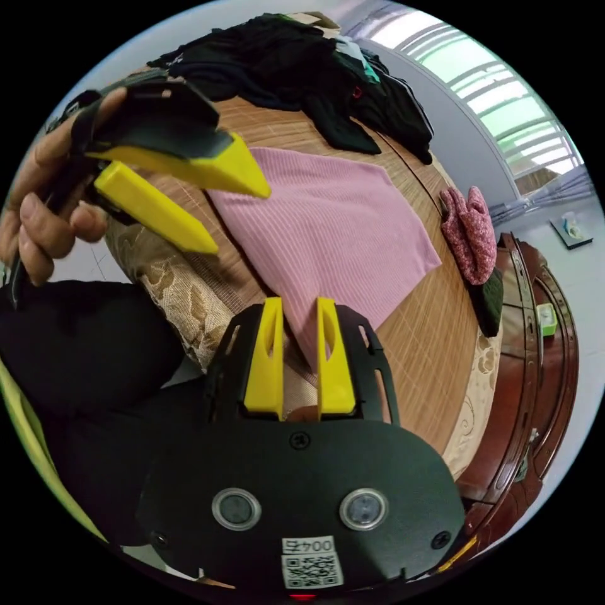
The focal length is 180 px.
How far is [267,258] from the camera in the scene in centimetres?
21.7

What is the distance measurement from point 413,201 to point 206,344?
77.8 cm

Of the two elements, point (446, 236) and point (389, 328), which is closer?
point (389, 328)

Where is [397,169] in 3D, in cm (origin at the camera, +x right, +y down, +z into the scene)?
(39.7, -56.0, 52.6)

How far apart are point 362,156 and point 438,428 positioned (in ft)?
3.211

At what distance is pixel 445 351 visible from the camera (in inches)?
18.43

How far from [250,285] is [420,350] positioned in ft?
1.462

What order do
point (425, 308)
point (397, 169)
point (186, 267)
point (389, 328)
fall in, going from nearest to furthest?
point (186, 267), point (389, 328), point (425, 308), point (397, 169)

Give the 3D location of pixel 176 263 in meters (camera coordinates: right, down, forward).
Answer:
(-0.176, -0.061, 0.207)

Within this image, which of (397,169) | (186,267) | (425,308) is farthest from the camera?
(397,169)

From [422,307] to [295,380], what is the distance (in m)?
0.404

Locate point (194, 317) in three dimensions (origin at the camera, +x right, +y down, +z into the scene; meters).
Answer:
(-0.149, 0.015, 0.220)

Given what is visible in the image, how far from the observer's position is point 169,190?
7.93 inches

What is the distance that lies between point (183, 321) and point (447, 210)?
124.0 centimetres

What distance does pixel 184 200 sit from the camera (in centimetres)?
21.2

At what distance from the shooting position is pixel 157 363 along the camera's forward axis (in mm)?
199

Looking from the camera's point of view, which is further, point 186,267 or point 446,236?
point 446,236

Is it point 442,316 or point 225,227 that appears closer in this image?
point 225,227

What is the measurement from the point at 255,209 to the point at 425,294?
491mm

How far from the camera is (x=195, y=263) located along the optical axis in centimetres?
21.7

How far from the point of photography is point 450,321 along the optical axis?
50.7cm

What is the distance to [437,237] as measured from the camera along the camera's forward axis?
56.1 centimetres

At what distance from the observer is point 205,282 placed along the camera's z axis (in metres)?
0.222
